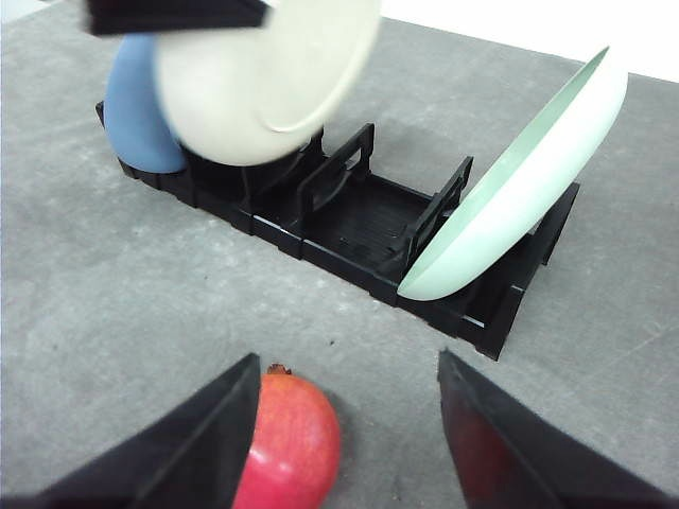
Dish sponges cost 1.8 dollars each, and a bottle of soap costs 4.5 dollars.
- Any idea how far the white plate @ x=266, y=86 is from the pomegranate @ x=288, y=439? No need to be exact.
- 19 centimeters.
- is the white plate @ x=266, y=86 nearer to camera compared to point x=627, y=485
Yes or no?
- No.
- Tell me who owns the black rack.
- I can't tell who owns the black rack from the photo.
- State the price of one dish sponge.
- One dish sponge costs 1.8 dollars.
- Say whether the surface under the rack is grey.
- Yes, the surface under the rack is grey.
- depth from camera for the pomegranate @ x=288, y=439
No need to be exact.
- 24 centimeters.
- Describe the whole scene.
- A black rack stands on a grey surface with blue, cream-white and pale green dishes in or over it. A round red object that looks like a fruit lies in front of the rack. Dark gripper fingers reach in from the bottom edge, and another dark, blurry shape is at the upper left by the cream-white dish.
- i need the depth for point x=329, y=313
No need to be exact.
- 37 centimeters.
